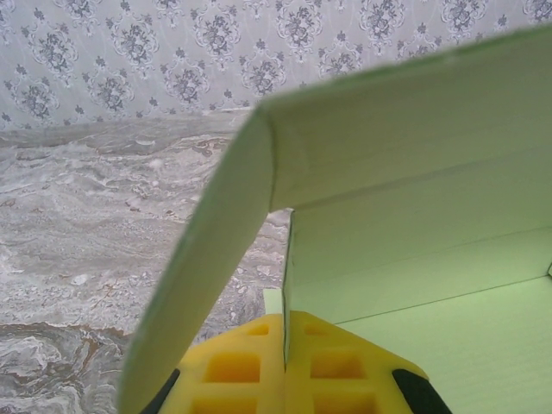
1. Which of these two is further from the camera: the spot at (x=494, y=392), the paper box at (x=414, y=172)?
The spot at (x=494, y=392).
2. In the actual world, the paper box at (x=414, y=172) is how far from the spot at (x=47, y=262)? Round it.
0.27 m.
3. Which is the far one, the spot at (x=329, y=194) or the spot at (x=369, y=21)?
The spot at (x=369, y=21).
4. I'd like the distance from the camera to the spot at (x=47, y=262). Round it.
0.25 m.
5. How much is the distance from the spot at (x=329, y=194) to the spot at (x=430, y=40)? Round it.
0.53 m.
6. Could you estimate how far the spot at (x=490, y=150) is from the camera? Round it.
0.07 m.
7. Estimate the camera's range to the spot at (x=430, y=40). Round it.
0.49 m.
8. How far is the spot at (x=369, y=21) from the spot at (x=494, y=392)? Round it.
0.48 m.
